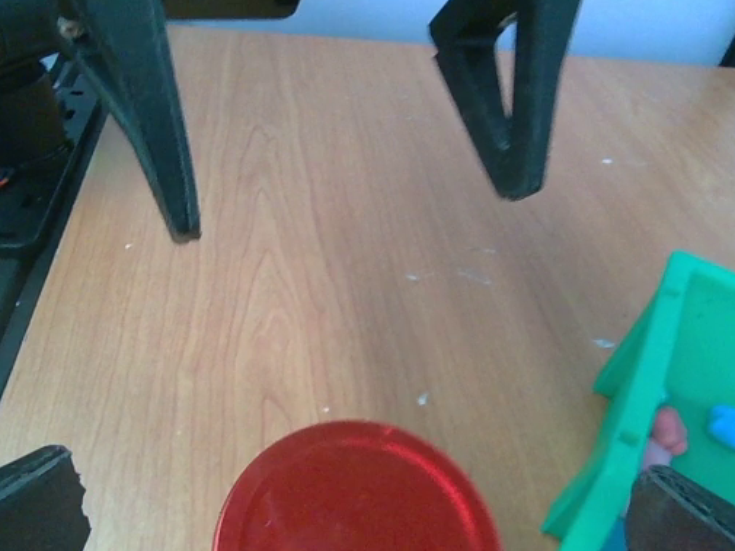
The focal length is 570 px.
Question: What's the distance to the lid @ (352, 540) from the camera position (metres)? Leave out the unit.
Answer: 0.120

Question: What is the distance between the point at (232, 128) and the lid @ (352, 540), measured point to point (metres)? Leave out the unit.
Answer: 0.391

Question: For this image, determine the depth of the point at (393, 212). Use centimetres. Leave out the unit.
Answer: 40.2

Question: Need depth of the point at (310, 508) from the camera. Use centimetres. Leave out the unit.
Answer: 12.4

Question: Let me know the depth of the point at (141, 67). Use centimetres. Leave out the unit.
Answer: 11.5

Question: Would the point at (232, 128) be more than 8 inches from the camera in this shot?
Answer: yes

